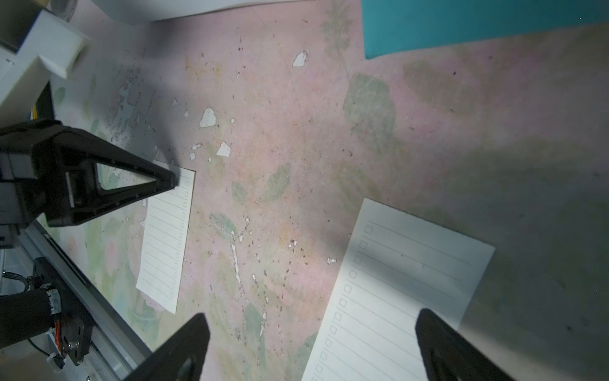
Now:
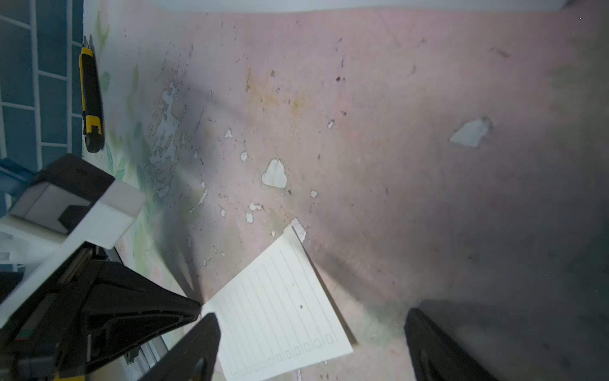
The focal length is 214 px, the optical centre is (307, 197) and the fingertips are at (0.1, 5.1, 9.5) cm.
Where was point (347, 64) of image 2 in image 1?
[243, 40]
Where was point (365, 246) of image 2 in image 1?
[263, 140]
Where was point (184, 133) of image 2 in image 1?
[138, 114]
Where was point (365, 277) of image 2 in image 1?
[265, 158]
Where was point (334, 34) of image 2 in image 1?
[234, 25]
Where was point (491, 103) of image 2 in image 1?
[305, 44]
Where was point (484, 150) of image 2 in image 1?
[306, 65]
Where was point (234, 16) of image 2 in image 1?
[176, 24]
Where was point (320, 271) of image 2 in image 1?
[240, 169]
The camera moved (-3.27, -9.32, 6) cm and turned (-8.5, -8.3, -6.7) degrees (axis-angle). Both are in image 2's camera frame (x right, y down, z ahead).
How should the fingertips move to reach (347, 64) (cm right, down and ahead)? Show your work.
In image 1: (243, 40)
Lens distortion: small, but non-square pixels can throw off triangulation
Estimated depth ≈ 10.5 cm
Right of the camera ≈ 2.0 cm
Down from the camera ≈ -6.1 cm
Offset = (right, down, depth) − fingertips = (2.0, -6.1, 10.5) − (0.1, 5.1, 9.5) = (1.9, -11.2, 1.0) cm
Between the fingers? no
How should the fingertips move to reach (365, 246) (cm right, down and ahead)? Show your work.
In image 1: (263, 140)
Lens distortion: small, but non-square pixels can throw off triangulation
Estimated depth ≈ 10.6 cm
Right of the camera ≈ 2.9 cm
Down from the camera ≈ 2.2 cm
Offset = (right, down, depth) − fingertips = (2.9, 2.2, 10.6) − (0.1, 5.1, 9.5) = (2.8, -2.9, 1.1) cm
Between the fingers? no
